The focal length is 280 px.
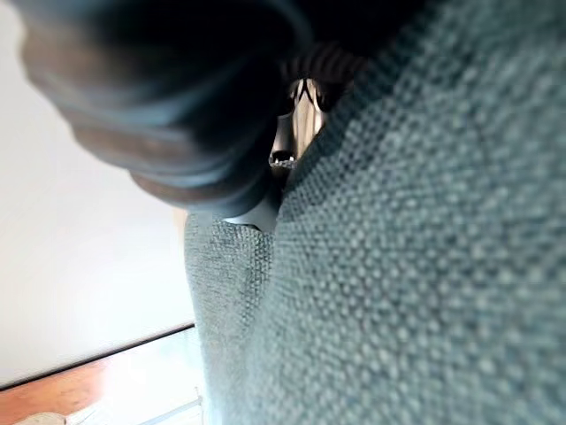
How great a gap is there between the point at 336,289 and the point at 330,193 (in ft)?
0.081

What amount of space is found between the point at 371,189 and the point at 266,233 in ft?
0.156

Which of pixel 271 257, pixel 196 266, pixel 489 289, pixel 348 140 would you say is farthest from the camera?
pixel 196 266

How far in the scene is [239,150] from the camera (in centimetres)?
6.3

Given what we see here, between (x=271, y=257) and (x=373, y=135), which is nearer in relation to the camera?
(x=373, y=135)

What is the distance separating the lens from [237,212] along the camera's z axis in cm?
8.4

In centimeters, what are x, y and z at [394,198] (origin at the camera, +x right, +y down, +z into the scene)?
(2.7, -0.6, 6.1)

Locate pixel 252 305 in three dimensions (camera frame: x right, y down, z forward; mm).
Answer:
(-7, 29, 104)

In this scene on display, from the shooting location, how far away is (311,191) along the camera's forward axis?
0.260 ft

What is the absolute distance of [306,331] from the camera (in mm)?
76

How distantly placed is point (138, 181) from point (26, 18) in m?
0.034

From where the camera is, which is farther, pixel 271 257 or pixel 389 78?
pixel 271 257

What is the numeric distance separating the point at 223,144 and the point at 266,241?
0.170 ft

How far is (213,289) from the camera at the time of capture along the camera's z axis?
0.126m

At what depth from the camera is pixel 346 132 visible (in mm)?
70

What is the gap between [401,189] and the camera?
6.0 cm

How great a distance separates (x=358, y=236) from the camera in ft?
0.219

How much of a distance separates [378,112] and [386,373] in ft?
0.187

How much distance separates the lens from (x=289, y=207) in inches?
3.42

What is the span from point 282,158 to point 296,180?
4.1 cm

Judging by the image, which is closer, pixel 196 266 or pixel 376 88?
pixel 376 88

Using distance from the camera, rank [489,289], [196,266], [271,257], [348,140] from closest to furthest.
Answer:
[489,289] < [348,140] < [271,257] < [196,266]

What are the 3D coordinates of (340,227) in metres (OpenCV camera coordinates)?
(0.018, 0.000, 0.071)
